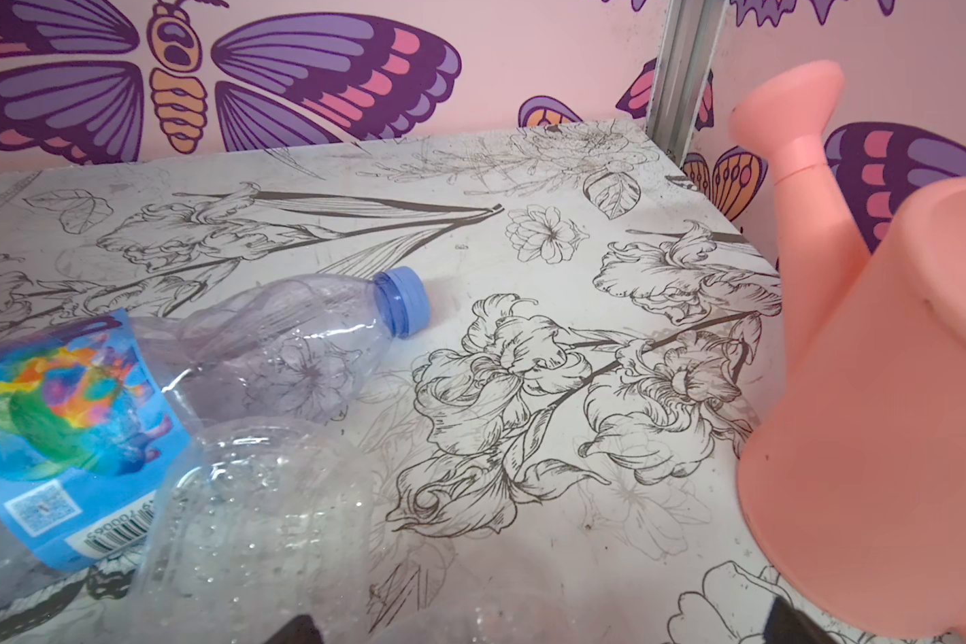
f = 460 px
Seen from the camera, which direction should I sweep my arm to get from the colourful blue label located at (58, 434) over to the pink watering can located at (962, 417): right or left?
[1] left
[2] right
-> 2
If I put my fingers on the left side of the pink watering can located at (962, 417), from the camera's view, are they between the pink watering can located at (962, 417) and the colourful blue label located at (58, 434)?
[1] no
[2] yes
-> 2
